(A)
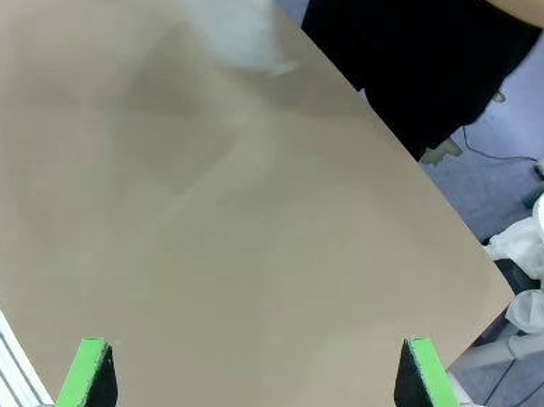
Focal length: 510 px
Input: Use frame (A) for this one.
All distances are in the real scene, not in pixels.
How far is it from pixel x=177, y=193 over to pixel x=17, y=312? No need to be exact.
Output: about 10 inches
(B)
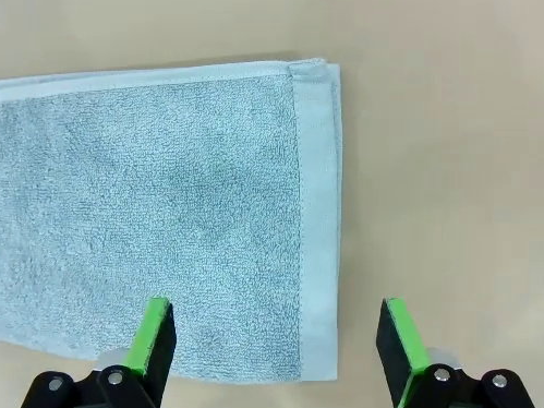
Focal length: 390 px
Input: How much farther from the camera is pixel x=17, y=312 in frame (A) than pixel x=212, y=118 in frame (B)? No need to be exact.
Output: 14 inches
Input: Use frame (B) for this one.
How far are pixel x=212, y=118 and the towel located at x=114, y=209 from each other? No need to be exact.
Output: about 3 inches
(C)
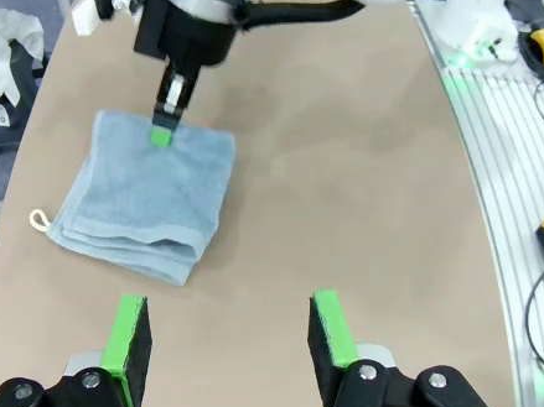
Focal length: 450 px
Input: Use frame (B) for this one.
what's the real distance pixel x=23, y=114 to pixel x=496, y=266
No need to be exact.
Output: about 11 inches
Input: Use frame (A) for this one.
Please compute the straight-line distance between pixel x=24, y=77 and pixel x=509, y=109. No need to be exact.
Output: about 79 inches
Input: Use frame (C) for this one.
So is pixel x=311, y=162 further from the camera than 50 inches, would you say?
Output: no
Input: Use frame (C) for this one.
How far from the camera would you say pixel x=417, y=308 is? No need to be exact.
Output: about 19 inches
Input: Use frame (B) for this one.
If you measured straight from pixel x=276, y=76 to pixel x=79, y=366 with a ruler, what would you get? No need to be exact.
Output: about 9 inches
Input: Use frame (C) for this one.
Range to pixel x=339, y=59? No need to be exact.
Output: about 25 inches
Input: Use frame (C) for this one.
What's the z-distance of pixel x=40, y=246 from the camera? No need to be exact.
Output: about 18 inches
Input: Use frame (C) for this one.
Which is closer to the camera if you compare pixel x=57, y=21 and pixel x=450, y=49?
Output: pixel x=450, y=49
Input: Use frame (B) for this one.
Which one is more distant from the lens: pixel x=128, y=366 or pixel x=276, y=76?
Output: pixel x=276, y=76
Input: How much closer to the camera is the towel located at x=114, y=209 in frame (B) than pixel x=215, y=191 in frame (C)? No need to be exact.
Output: 12 inches
